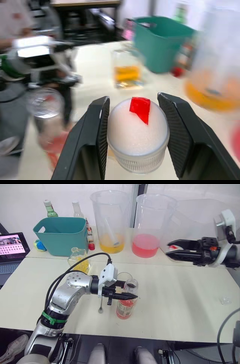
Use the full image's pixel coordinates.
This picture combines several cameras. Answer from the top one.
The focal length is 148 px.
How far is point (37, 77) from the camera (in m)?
0.225
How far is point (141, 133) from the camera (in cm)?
7.7
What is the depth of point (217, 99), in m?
0.408
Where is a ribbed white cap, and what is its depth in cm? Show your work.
Pixel: (137, 133)
Edges: (135, 173), (141, 97)
Span in the image = sqrt((141 - 135)^2 + (173 - 97)^2) = 76 px
Physical span: about 4.2 cm
Depth = focal length * physical span / span in the image = 148 * 4.2 / 76 = 8.2 cm
